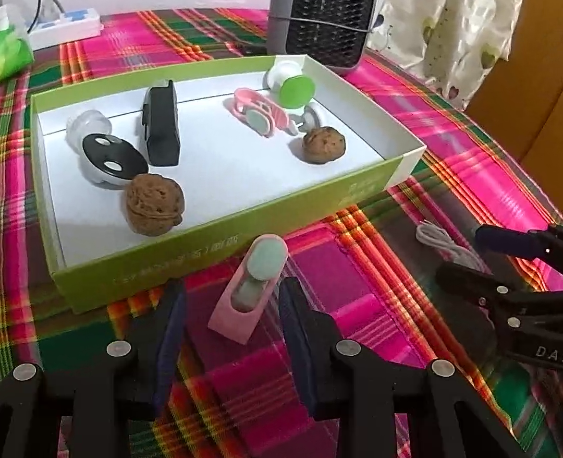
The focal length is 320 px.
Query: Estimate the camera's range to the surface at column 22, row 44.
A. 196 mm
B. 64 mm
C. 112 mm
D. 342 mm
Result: A
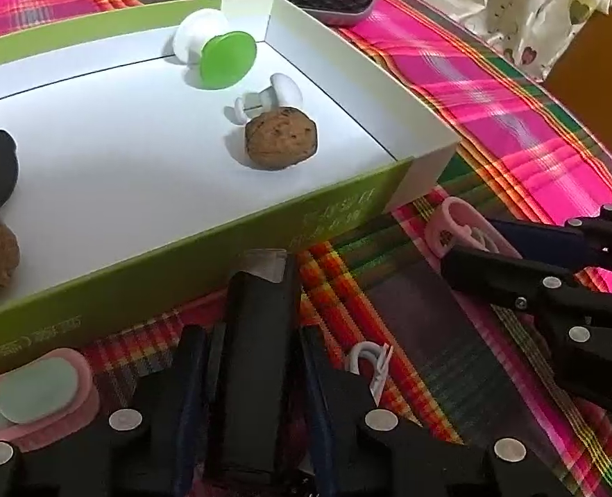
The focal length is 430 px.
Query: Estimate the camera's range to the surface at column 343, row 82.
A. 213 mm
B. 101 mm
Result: A
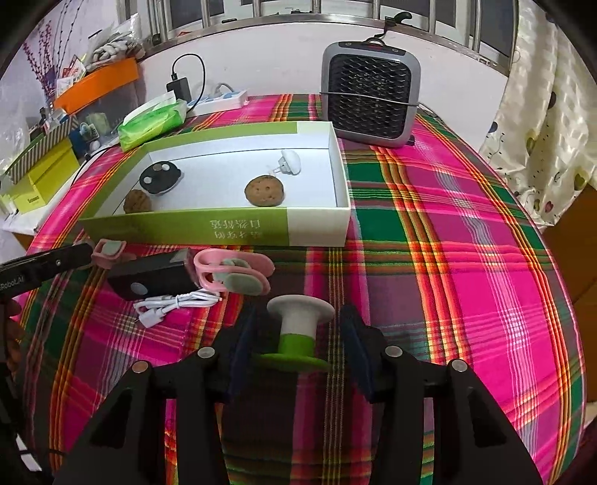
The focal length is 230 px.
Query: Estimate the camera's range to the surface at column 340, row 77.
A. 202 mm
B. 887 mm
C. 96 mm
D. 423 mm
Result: A
